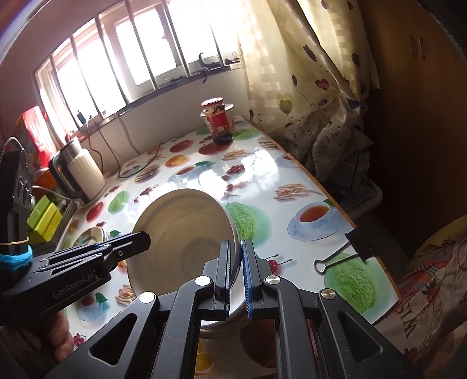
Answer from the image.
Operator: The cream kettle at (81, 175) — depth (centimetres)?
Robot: 44.6 centimetres
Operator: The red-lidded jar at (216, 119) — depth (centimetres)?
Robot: 46.9 centimetres
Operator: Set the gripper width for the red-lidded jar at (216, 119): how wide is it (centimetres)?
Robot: 6.3 centimetres
